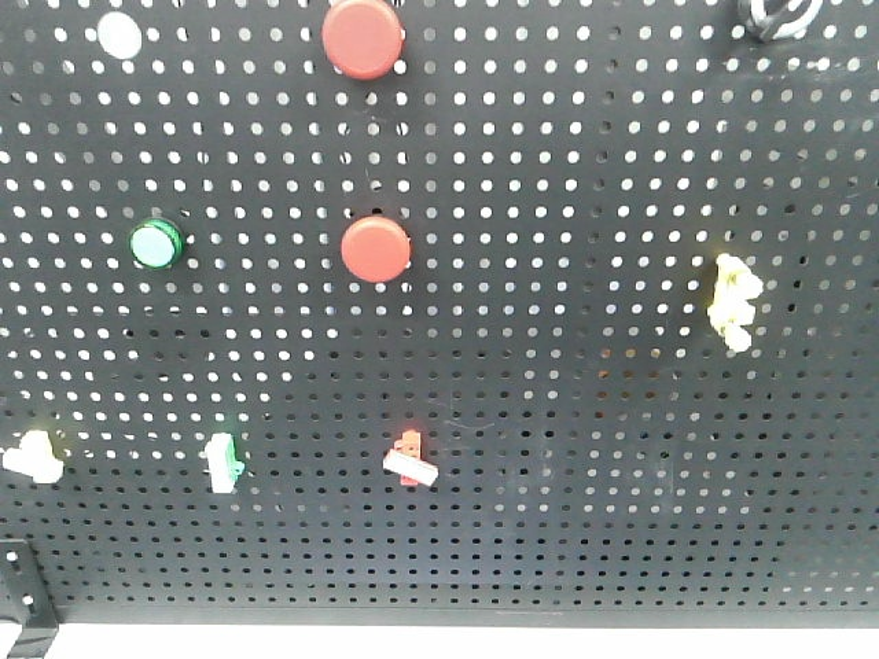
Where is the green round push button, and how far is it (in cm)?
(155, 243), 38.7 cm
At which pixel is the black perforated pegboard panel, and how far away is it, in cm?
(555, 313), 41.8 cm
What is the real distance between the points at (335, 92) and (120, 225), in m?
0.151
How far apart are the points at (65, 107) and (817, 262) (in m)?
0.439
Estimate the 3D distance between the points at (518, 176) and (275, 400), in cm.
21.3
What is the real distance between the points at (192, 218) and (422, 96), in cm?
15.0
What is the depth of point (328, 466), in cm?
47.0
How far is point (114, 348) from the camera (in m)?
0.433
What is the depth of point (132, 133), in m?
0.372
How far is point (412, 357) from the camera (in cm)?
43.4
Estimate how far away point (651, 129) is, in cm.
37.1
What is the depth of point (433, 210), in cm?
38.9
